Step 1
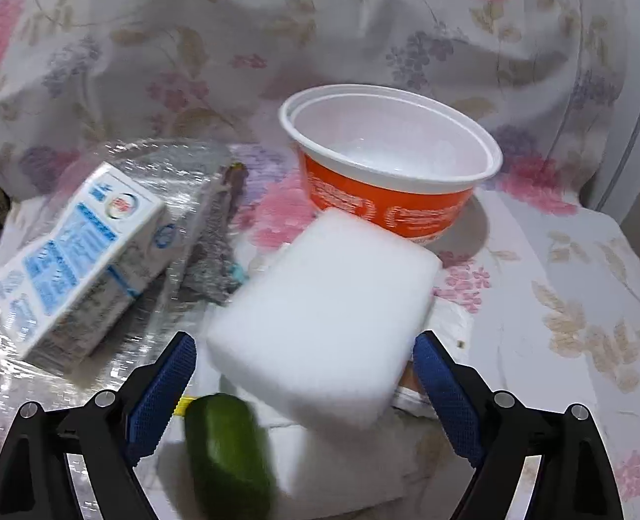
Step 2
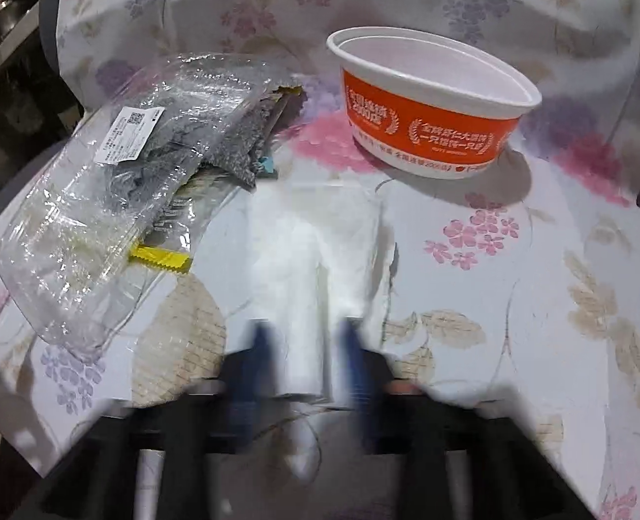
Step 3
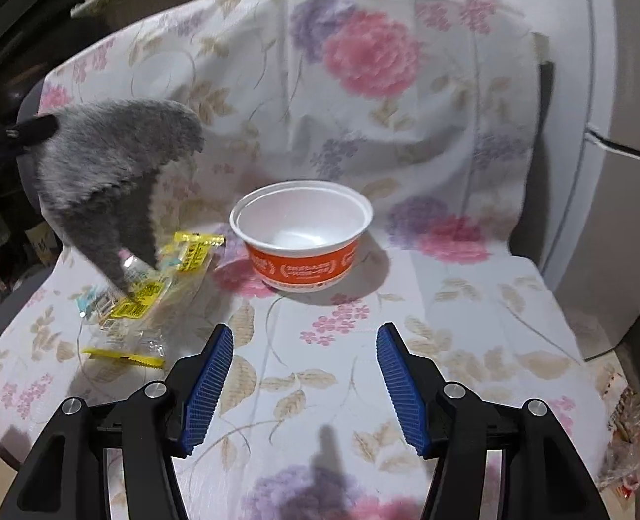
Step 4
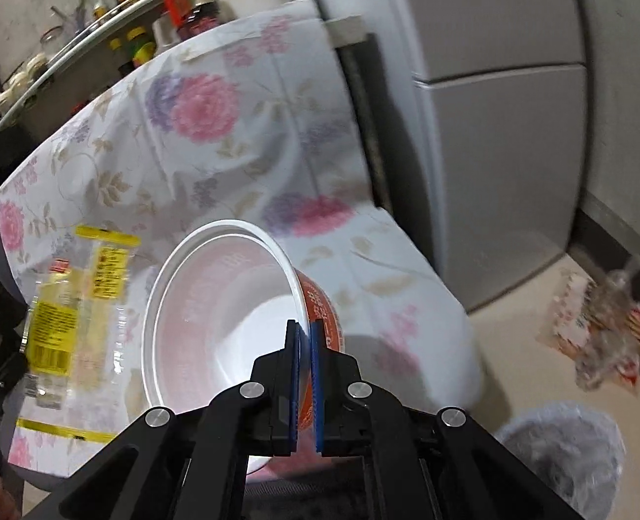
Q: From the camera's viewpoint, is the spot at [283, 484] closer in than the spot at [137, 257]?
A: yes
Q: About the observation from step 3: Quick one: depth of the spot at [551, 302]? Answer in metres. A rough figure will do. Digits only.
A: 0.25
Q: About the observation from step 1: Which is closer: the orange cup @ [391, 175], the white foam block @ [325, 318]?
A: white foam block
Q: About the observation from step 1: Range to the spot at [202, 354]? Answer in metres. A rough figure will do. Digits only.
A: 0.14
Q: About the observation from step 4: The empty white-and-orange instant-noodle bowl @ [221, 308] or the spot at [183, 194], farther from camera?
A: spot at [183, 194]
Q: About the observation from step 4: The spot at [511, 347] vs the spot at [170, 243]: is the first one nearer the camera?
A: no
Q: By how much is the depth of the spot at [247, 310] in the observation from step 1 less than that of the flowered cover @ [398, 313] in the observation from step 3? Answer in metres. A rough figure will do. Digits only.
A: 0.17
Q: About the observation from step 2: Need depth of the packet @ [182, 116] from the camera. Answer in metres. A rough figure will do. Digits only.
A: 0.18
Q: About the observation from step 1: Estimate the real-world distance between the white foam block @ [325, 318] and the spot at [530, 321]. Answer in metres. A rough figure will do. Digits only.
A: 0.14
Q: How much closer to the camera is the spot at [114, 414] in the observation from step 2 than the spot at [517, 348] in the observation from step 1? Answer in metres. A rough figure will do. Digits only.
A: 0.09
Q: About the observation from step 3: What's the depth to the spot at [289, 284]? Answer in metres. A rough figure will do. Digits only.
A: 0.29
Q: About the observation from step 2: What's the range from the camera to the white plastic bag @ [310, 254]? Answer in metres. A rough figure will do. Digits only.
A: 0.14
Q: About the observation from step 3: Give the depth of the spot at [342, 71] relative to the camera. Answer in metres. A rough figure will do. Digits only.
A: 0.28
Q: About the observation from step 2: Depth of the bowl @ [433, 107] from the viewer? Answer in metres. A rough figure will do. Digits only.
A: 0.13
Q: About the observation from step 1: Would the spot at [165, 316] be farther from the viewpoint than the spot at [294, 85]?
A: no
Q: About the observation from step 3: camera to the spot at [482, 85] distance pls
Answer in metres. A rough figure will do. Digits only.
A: 0.26
